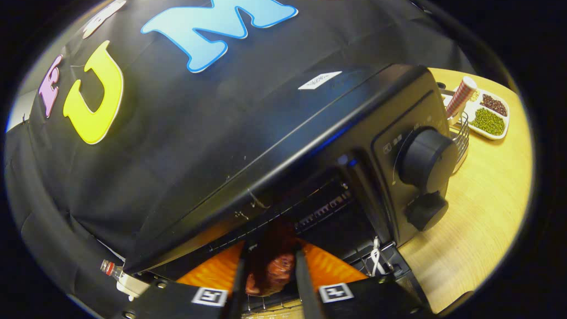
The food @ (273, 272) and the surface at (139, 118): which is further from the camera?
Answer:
The surface at (139, 118).
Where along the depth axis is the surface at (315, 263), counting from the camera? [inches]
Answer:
Around 3.5 inches.
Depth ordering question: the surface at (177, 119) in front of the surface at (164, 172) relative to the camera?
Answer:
Yes.
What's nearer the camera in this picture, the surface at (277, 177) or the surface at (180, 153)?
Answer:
The surface at (277, 177).
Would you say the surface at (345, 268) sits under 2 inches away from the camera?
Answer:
No.
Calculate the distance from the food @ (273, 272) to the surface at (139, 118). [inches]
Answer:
Around 18.1 inches.
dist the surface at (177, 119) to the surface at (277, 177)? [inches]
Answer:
Around 15.0 inches.
